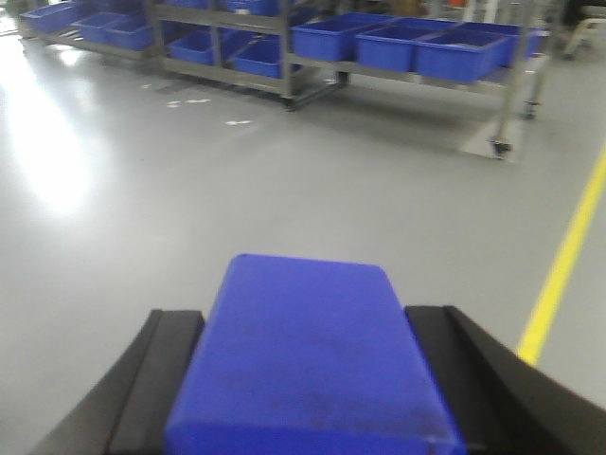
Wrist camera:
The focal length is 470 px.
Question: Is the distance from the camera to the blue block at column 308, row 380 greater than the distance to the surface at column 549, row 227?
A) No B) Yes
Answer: A)

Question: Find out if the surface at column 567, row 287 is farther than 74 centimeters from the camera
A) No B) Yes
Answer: B)

